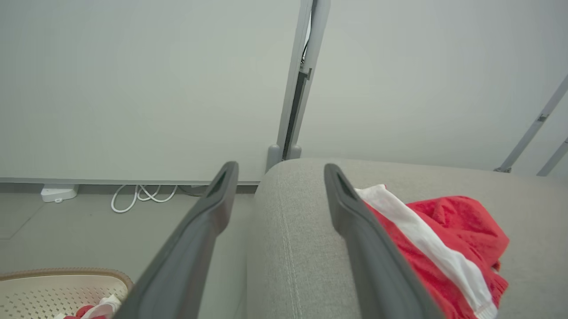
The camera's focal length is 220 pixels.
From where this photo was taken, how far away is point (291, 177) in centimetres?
About 42.0 centimeters from the camera.
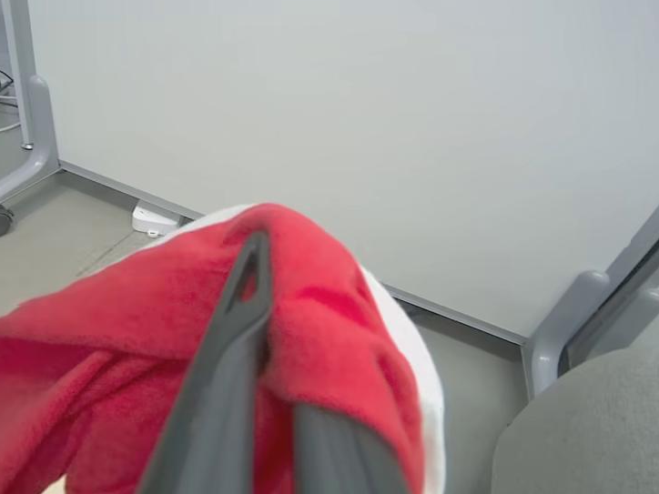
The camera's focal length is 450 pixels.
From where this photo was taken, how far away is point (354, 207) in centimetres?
About 69.4 centimeters from the camera.
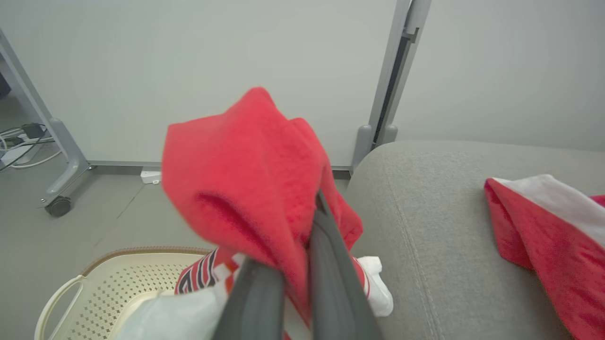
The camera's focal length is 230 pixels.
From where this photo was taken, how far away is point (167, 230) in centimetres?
About 65.4 centimeters from the camera.
